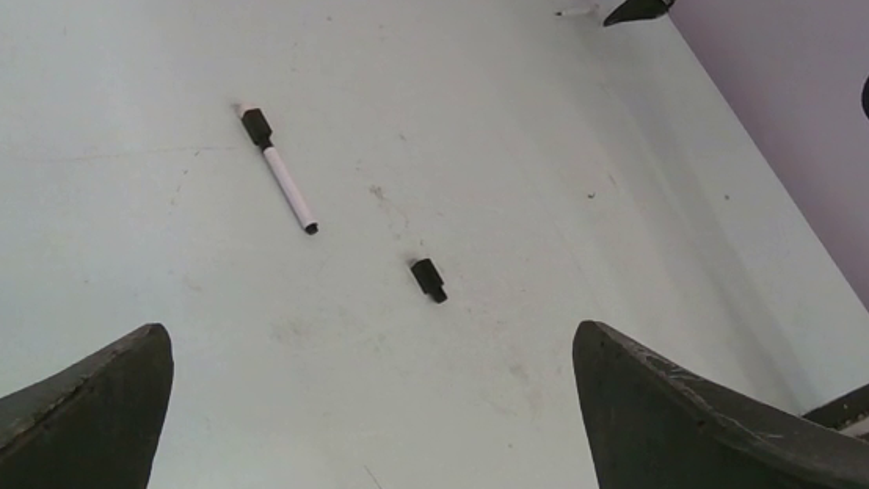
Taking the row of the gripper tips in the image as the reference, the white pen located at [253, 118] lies above it.
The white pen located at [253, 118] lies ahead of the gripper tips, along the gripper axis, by 30.8 cm.
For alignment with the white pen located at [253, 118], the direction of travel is left.
